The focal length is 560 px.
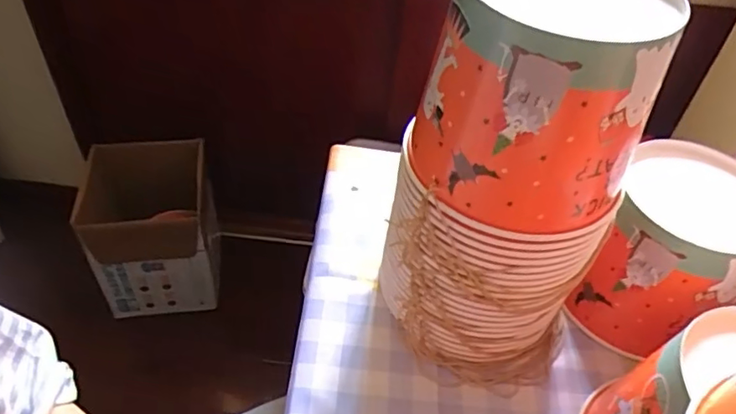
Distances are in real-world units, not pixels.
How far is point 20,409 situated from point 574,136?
375mm

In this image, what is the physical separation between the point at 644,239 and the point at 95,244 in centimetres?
101.9

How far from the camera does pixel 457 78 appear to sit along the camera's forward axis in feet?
1.11

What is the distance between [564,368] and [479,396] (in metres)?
0.09

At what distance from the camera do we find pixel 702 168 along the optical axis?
50.8 cm

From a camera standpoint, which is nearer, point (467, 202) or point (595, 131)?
point (595, 131)

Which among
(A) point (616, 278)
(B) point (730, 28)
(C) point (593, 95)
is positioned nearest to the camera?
(C) point (593, 95)

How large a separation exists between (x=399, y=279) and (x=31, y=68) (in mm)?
1006

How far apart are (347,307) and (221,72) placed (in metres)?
0.77

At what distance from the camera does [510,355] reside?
487mm

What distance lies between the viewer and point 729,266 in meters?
0.42

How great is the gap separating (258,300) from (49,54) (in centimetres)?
73.1

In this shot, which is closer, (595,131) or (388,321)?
(595,131)

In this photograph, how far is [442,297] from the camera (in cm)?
43.9

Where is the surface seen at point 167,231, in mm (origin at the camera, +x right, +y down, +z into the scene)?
(-400, 49, 1111)

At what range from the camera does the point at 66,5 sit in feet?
3.53

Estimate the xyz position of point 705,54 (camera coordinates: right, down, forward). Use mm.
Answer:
(620, -281, 1024)

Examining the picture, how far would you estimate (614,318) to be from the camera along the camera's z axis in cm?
49.4

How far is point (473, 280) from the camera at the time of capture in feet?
1.35

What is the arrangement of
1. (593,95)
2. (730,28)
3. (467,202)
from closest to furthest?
(593,95) → (467,202) → (730,28)

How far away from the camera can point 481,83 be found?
12.77 inches

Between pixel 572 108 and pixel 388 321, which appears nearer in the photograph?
pixel 572 108

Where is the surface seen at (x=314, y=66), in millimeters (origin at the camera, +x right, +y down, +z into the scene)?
(-106, -280, 1111)
